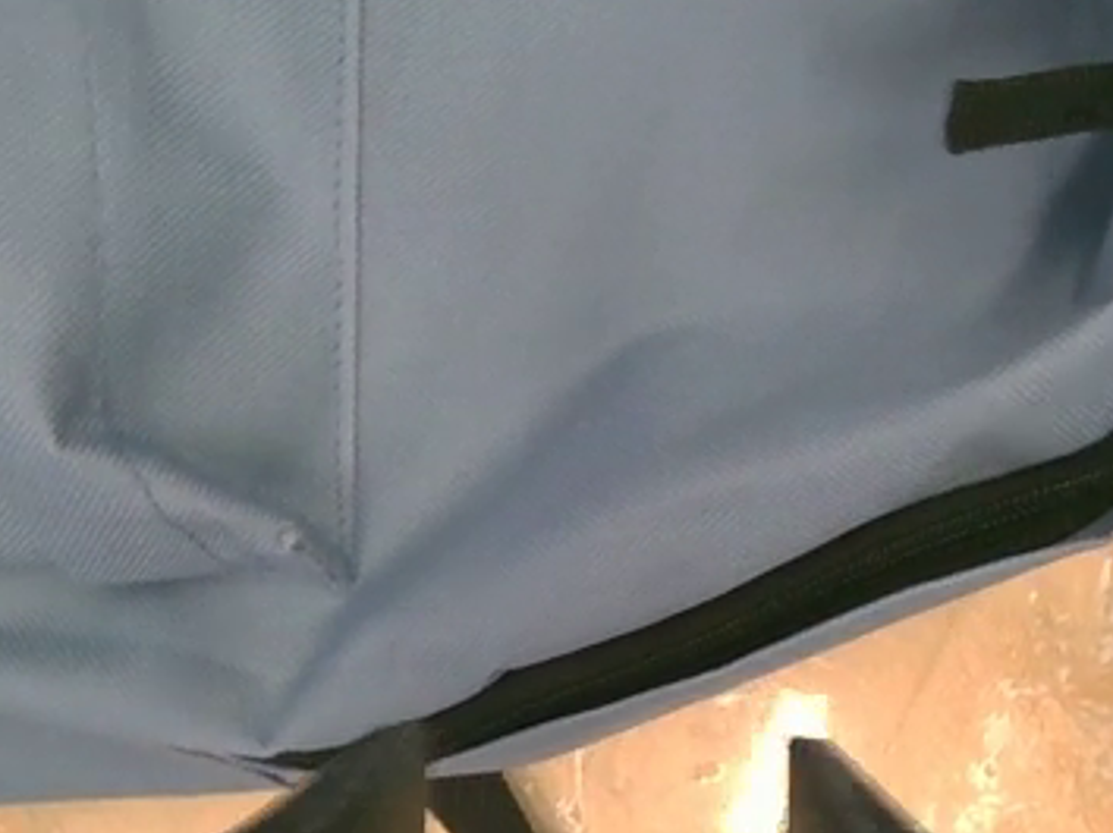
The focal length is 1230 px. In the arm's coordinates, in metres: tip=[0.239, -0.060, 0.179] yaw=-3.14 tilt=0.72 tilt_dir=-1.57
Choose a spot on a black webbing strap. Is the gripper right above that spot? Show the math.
Black webbing strap: pixel (1086, 99)
Where the gripper would land: (617, 664)
Offset right in the picture ≈ 0.063 m
Offset up in the picture ≈ 0.085 m
Picture right, in the arm's axes = (cos(yaw), sin(yaw)) = (cos(-3.14), sin(-3.14)) = (-1.000, -0.002)
Picture up, in the arm's axes = (-sin(yaw), cos(yaw)) = (0.002, -1.000)
Move = offset right × picture right + offset up × picture up = 0.063 × (-1.000, -0.002) + 0.085 × (0.002, -1.000) = (-0.063, -0.085) m
Goal = tip + move = (0.239, -0.060) + (-0.063, -0.085) = (0.176, -0.145) m
Distance to move = √((-0.063)² + (-0.085)²) = 0.106 m
Lined up (within 0.02 m)? 0.106 ≥ 0.02, so no
